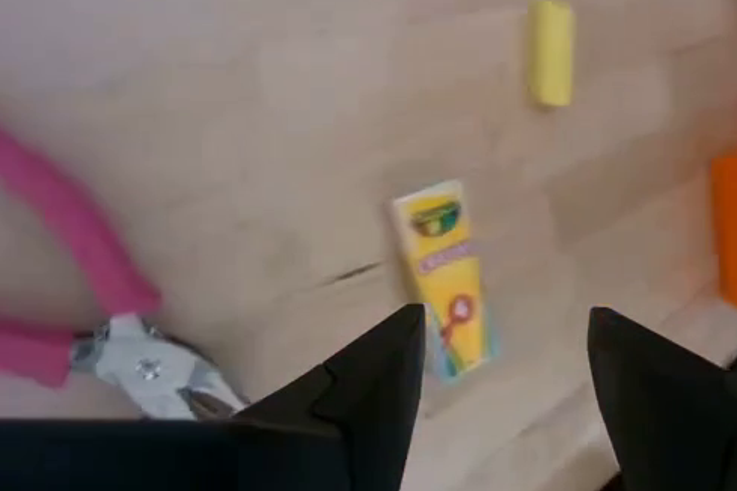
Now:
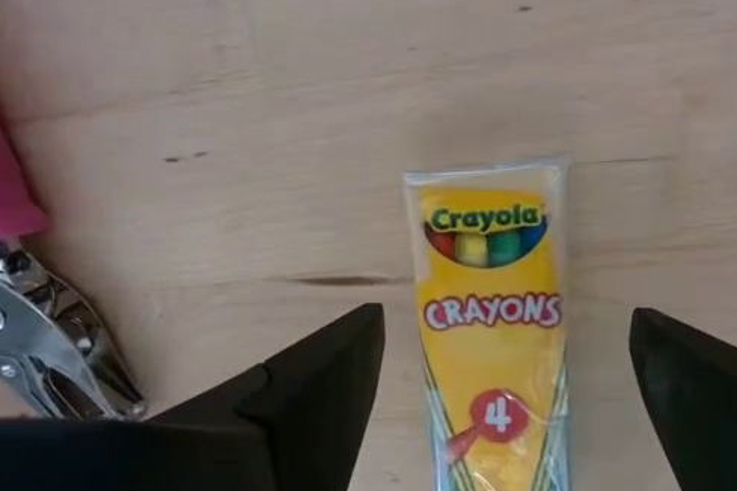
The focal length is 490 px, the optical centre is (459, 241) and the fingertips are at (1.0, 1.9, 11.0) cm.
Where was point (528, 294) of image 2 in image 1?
[459, 242]
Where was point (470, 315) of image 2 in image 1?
[438, 261]
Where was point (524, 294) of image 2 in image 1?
[459, 243]
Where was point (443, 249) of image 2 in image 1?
[421, 231]
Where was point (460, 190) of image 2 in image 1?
[422, 199]
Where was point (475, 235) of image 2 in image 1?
[434, 220]
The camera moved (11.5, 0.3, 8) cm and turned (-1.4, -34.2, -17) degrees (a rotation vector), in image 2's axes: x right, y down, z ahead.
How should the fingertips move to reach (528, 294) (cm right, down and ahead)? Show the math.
Same point in image 1: (459, 242)
Lens distortion: small
With the camera's turn undone = (459, 242) rotated by (1.4, 34.2, 17) degrees = (788, 279)
Parallax in x = 788 - 528 = 260 px
Pixels from centre = 788 - 459 = 329 px
Depth = (focal length × move right - pixels from centre × move ahead) / parallax = (490 × 11.5 - 329 × 8) / 260 = (5635 - 2632) / 260 = 3003 / 260 = 11.6 cm
Right of the camera = (x - centre x) × depth / focal length = (528 - 459) × 11.6 / 490 = 1.6 cm
Down from the camera = (y - centre y) × depth / focal length = (294 - 241) × 11.6 / 490 = 1.3 cm
Offset = (right, down, depth) - fingertips = (1.6, 1.3, 11.6) - (1.0, 1.9, 11.0) = (0.6, -0.6, 0.6) cm
Would closing now pinch that exact spot? maybe
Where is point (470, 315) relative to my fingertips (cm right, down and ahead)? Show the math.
Same point in image 1: (438, 261)
Lens distortion: small
With the camera's turn undone = (438, 261) rotated by (1.4, 34.2, 17) degrees = (752, 292)
Parallax in x = 752 - 470 = 282 px
Pixels from centre = 752 - 459 = 293 px
Depth = (focal length × move right - pixels from centre × move ahead) / parallax = (490 × 11.5 - 293 × 8) / 282 = (5635 - 2344) / 282 = 3291 / 282 = 11.7 cm
Right of the camera = (x - centre x) × depth / focal length = (470 - 459) × 11.7 / 490 = 0.3 cm
Down from the camera = (y - centre y) × depth / focal length = (315 - 241) × 11.7 / 490 = 1.8 cm
Offset = (right, down, depth) - fingertips = (0.3, 1.8, 11.7) - (1.0, 1.9, 11.0) = (-0.7, -0.1, 0.7) cm
Would closing now pinch that exact spot? maybe
